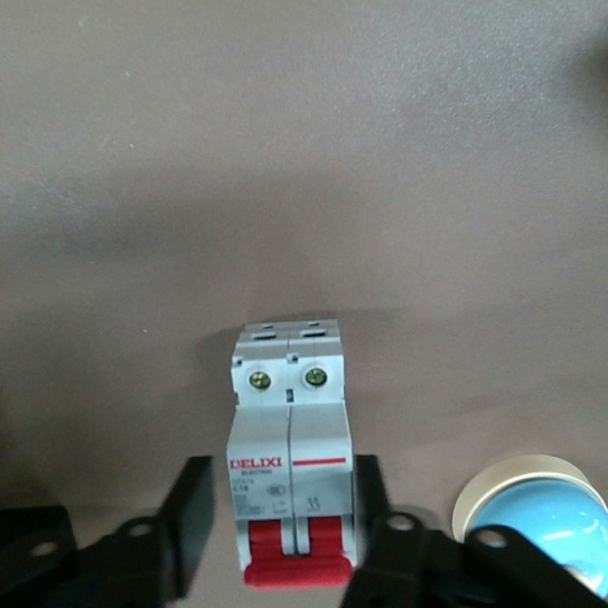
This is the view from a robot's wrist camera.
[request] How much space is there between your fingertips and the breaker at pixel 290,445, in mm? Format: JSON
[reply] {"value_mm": 27}
